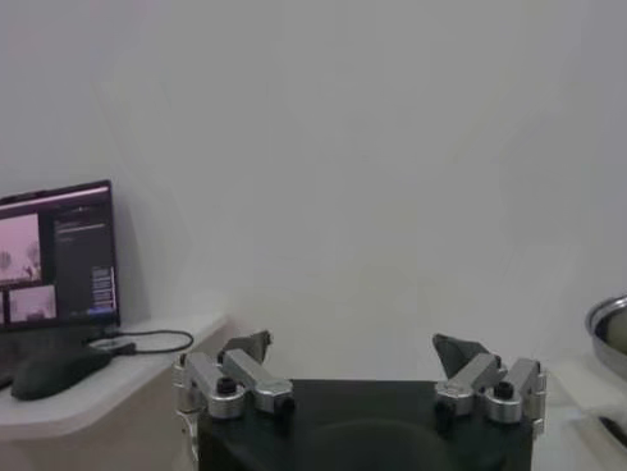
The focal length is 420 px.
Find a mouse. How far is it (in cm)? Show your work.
Location: (55, 370)
Opposite edges: (55, 352), (67, 388)
Size in pixels = sqrt((67 - 55)^2 + (388 - 352)^2) = 38 px
Actual size ≈ 4.4 cm
Distance = focal length * actual size / size in pixels = 420 * 4.4 / 38 = 48.6 cm
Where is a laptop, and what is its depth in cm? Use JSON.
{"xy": [30, 242], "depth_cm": 73.6}
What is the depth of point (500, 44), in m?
0.605
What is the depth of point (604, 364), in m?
0.341
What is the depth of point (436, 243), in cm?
64.8
